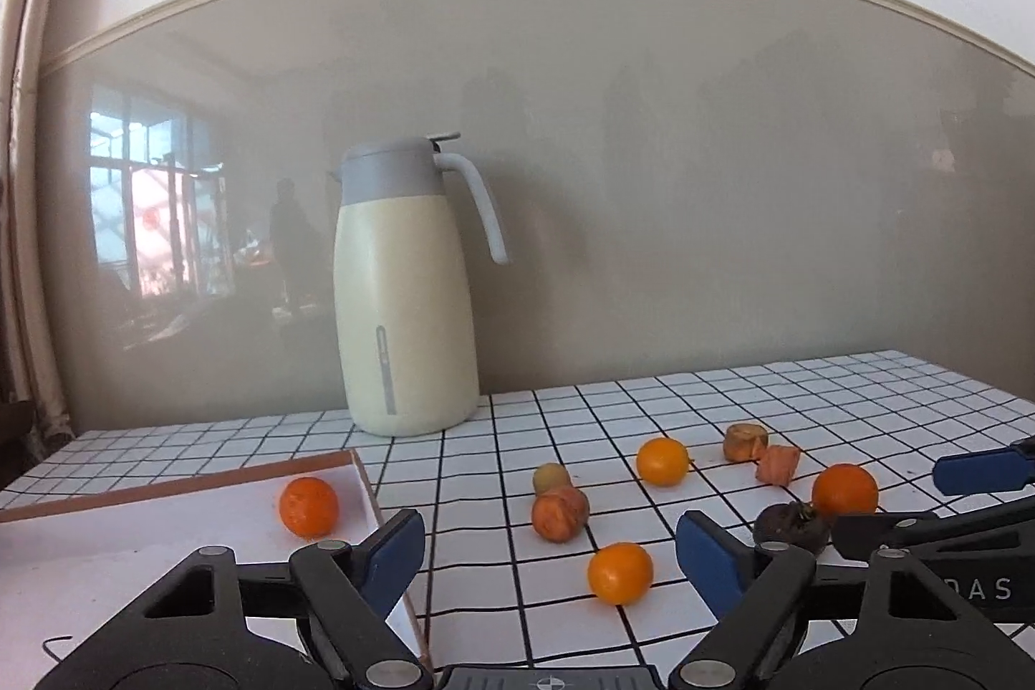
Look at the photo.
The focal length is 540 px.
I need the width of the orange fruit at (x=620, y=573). approximately 33 mm
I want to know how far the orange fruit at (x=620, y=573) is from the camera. approximately 238 mm
